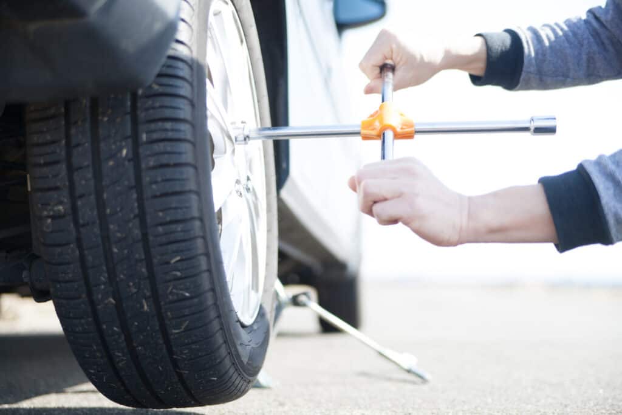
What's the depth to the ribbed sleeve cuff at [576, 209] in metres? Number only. 1.1
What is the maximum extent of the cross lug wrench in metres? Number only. 0.4
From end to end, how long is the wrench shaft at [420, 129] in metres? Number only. 0.4
